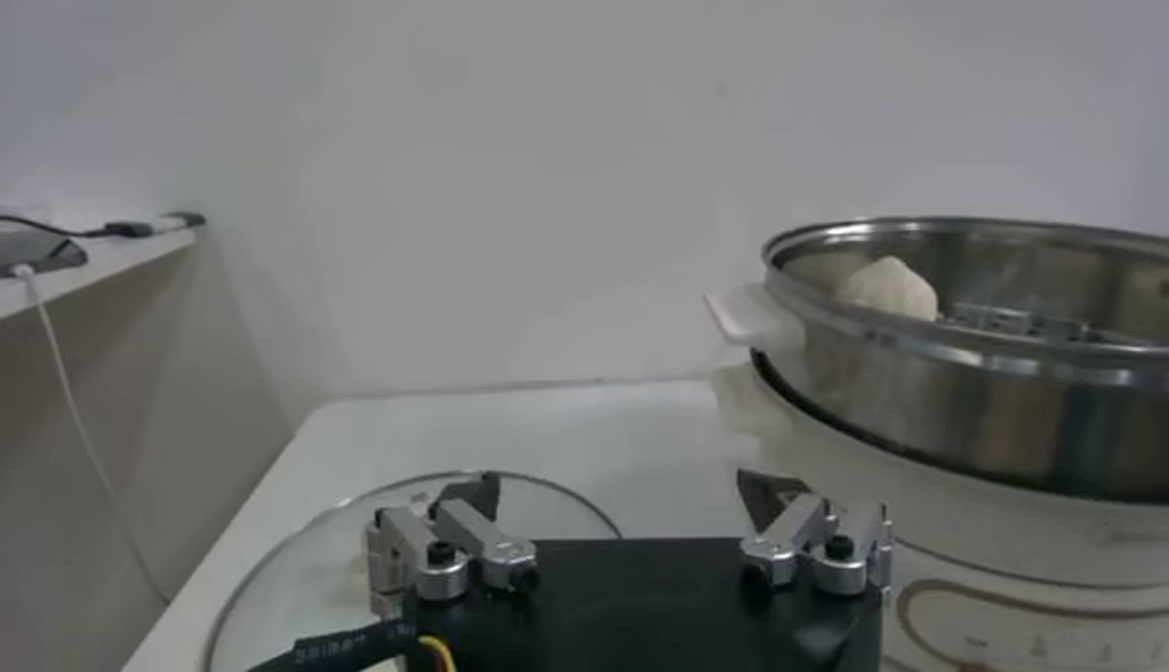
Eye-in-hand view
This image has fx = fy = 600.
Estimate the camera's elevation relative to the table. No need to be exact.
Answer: 328 mm.
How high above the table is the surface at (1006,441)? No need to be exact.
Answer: 174 mm.
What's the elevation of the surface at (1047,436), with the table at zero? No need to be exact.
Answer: 180 mm.
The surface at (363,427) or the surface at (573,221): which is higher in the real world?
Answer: The surface at (573,221).
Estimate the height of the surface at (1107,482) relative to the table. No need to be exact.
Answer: 163 mm.
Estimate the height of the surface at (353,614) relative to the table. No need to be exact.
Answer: 0 mm.
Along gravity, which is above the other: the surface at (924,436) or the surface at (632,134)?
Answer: The surface at (632,134).
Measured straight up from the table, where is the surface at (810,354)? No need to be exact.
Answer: 185 mm.
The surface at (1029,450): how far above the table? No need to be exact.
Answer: 172 mm.
